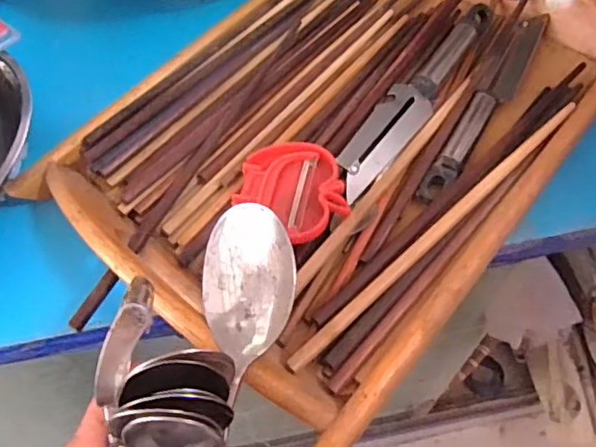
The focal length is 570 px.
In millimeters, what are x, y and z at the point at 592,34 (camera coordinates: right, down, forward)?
(205, -133, 397)

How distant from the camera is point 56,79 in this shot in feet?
1.942

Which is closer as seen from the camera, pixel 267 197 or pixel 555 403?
pixel 267 197

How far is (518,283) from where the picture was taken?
28.36 inches

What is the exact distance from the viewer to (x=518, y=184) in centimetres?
33.0

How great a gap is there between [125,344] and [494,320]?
611mm

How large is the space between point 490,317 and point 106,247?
0.556 m

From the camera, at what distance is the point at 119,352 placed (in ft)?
0.645

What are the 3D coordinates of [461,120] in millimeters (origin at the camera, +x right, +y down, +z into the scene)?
(102, -65, 357)

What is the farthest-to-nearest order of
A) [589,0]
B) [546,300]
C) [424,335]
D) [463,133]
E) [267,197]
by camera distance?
[546,300] > [589,0] > [463,133] > [267,197] > [424,335]

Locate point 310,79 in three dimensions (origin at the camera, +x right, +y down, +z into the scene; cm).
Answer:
(0.8, -9.9, 38.2)

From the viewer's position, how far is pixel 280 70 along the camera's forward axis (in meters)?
0.385

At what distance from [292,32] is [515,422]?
727 mm

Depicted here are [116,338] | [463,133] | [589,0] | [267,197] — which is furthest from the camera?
[589,0]

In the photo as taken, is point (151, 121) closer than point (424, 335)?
No

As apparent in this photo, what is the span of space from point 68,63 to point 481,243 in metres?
0.488

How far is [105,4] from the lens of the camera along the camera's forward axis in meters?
0.605

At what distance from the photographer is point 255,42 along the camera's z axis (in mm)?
399

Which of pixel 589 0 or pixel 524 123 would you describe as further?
pixel 589 0

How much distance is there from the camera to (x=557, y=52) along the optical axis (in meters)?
0.402

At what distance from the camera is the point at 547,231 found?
0.340m

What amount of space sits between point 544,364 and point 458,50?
54.6cm

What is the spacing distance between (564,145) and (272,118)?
0.178 m
